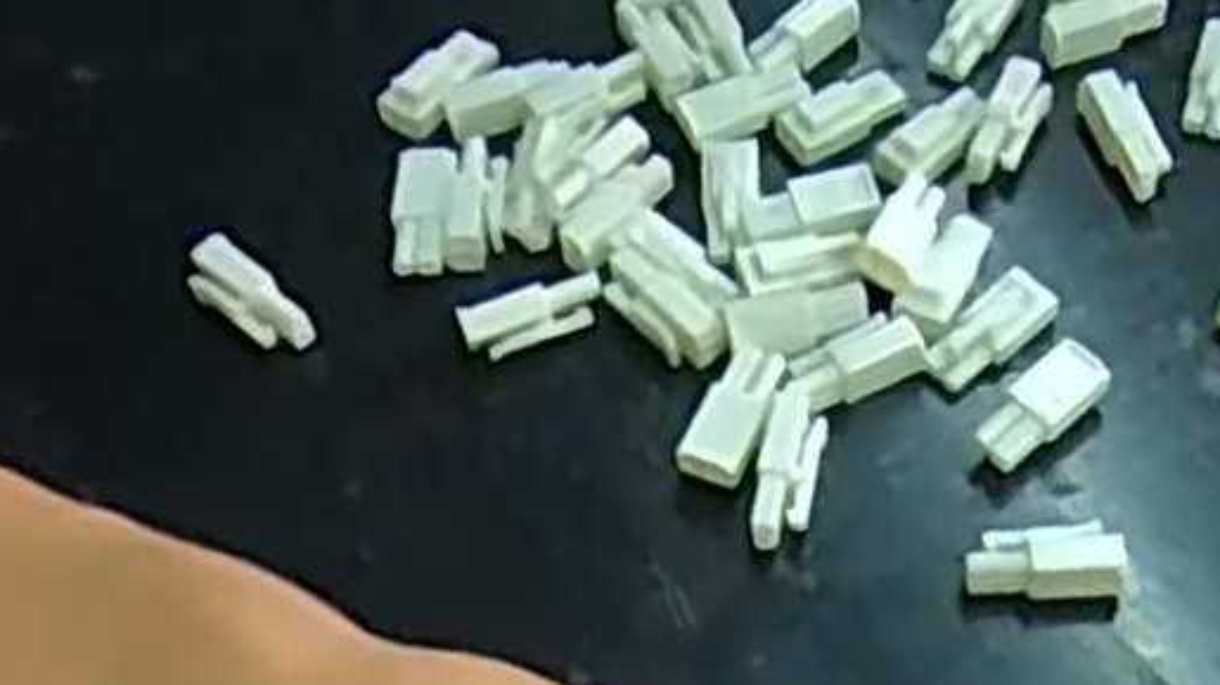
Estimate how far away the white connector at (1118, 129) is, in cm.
34.2
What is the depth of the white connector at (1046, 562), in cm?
29.0
